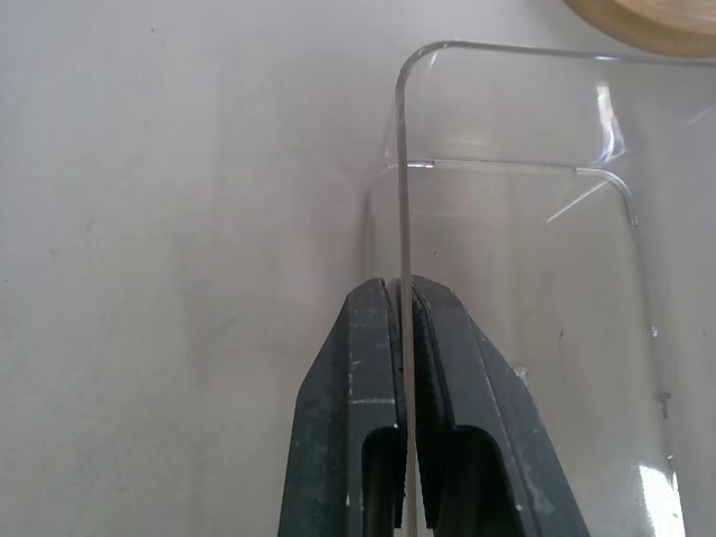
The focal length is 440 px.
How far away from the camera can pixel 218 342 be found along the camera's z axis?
0.381 ft

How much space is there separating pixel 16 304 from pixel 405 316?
104mm

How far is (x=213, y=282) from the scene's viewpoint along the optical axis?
0.398 feet

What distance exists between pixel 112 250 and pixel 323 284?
60 mm

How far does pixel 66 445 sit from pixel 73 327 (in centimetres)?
2.9

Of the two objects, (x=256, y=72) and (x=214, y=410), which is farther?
(x=256, y=72)

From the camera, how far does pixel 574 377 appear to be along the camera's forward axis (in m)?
0.12

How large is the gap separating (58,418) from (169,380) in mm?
27

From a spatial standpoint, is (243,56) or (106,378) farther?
(243,56)

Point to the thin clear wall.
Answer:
(405, 226)

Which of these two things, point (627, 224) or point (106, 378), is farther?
point (627, 224)

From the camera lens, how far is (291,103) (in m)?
0.14

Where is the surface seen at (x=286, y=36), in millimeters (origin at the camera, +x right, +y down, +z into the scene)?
(-24, -80, 151)

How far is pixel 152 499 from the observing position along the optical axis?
0.10 metres

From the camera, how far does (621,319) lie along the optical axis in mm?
131

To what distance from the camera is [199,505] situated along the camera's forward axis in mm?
103

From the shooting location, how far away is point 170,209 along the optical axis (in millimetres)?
127

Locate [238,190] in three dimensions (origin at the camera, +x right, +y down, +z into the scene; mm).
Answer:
(-35, -23, 131)
